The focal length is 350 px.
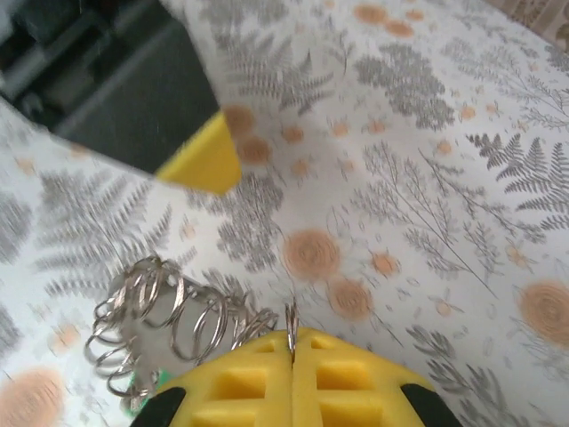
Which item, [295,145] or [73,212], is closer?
[73,212]

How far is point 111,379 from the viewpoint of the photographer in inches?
7.98

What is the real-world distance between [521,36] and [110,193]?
48.1 centimetres

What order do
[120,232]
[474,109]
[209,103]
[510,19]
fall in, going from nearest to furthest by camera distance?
1. [209,103]
2. [120,232]
3. [474,109]
4. [510,19]

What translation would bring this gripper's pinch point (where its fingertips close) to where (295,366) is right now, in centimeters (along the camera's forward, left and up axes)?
(-2.3, -0.1, 0.4)

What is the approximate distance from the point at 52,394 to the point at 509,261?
31.8 cm

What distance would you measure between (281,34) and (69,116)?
327 mm

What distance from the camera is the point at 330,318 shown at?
0.231 m

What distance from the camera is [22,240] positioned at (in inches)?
9.81

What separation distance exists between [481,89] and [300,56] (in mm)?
192

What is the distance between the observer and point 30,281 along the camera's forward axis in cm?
23.4

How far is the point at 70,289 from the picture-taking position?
233mm

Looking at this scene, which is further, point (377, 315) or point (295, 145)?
point (295, 145)

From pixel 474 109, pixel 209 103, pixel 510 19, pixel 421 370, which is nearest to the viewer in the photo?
pixel 209 103

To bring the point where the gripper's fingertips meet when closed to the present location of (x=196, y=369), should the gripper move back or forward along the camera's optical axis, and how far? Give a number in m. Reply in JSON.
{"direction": "back", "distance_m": 0.023}

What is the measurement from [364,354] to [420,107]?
31.8 centimetres

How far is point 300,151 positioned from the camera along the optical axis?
0.995ft

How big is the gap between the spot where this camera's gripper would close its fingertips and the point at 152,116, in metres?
0.088

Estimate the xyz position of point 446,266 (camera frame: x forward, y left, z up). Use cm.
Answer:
(25.4, -11.7, -3.9)

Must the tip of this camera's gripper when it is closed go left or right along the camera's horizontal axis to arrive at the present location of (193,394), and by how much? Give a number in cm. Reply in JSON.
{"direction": "left", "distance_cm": 1.8}

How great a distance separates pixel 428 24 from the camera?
41.3cm

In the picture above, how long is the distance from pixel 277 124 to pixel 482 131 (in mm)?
194

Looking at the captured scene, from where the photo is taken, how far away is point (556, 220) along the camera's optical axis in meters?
0.279

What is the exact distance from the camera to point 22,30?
0.113m

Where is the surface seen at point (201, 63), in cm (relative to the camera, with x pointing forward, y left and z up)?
(12.0, 3.0, 5.2)

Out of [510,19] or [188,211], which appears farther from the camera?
[510,19]

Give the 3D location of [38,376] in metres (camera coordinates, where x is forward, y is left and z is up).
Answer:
(0.205, 0.149, -0.098)
